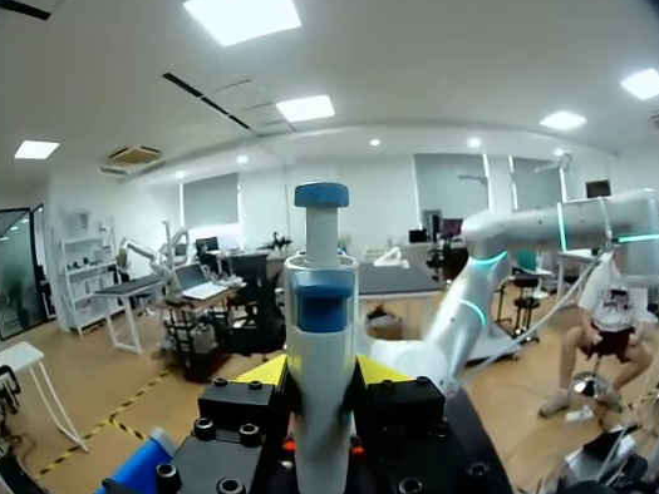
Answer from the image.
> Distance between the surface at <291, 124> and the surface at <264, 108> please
0.73 meters
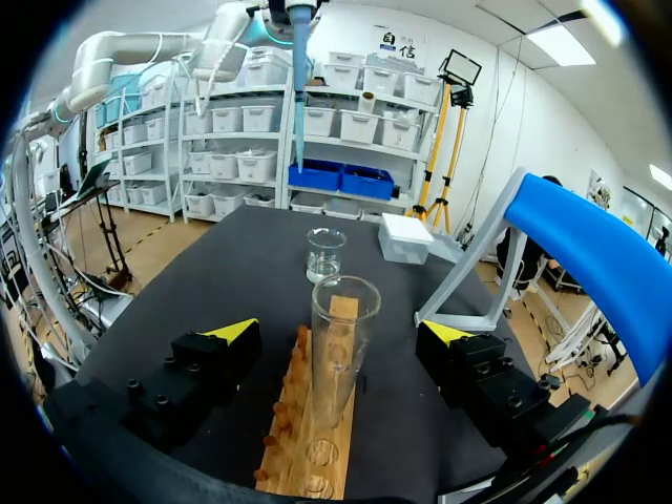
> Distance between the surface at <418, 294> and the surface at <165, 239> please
2.30 meters
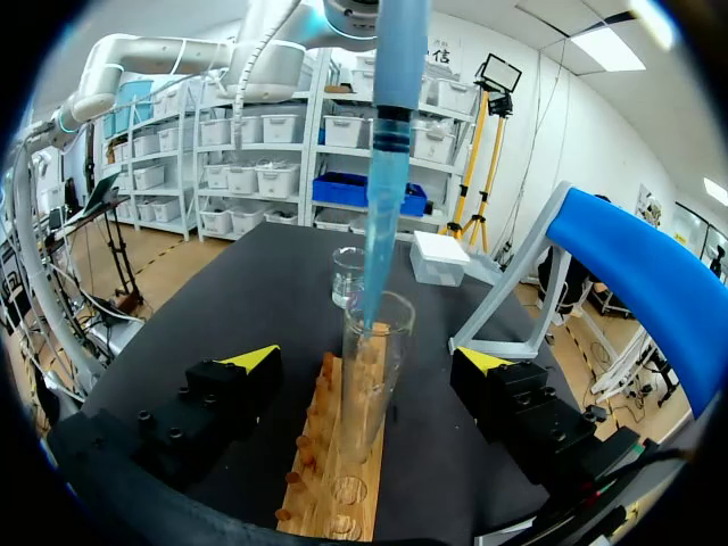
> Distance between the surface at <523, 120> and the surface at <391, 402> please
2.64 meters
